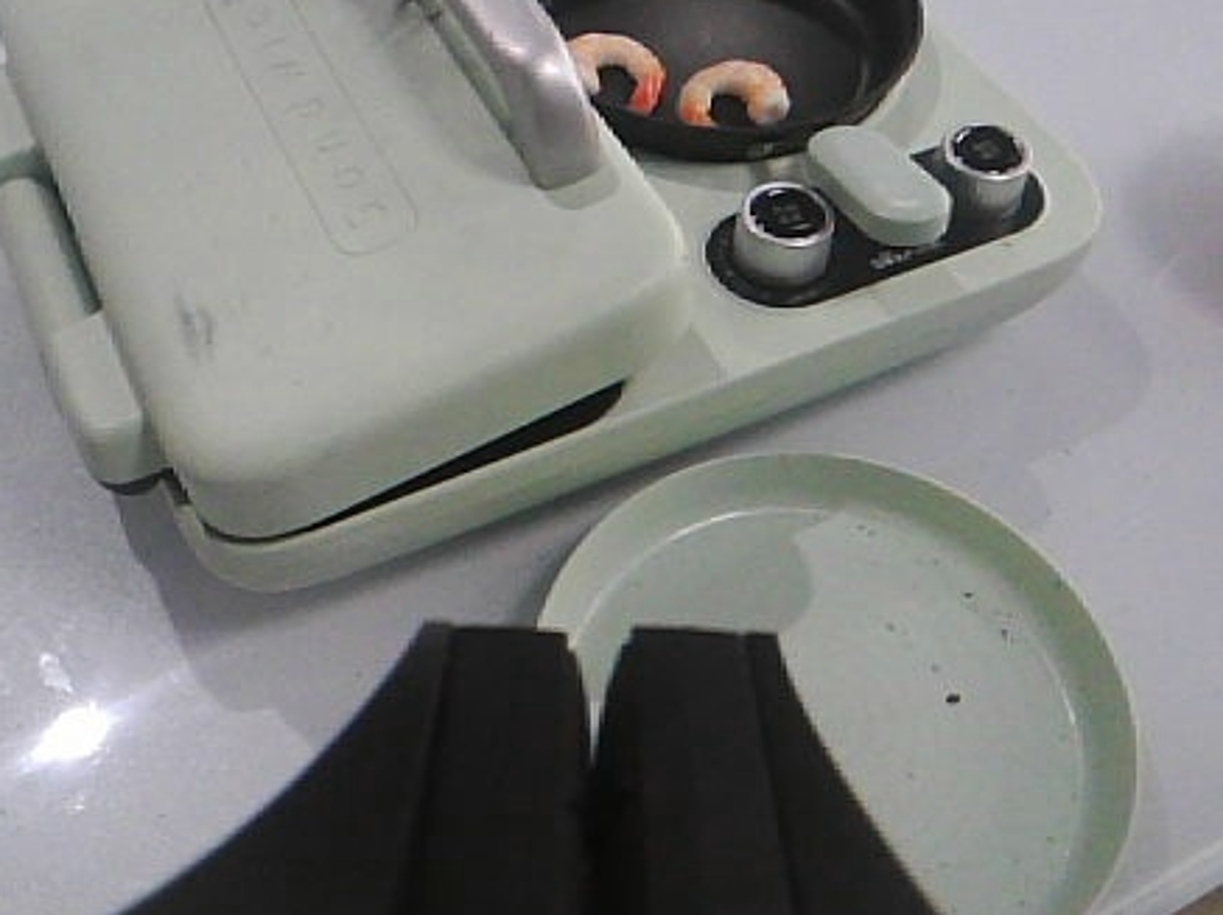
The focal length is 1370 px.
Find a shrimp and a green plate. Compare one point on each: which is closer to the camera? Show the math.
Shrimp: at (745, 79), depth ≈ 54.2 cm
Green plate: at (955, 675), depth ≈ 44.6 cm
Compare the depths: 44.6 < 54.2
Answer: green plate
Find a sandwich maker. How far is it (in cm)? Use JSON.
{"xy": [365, 298], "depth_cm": 40.3}
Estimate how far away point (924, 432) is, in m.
0.515
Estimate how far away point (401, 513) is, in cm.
41.7
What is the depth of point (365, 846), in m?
0.083
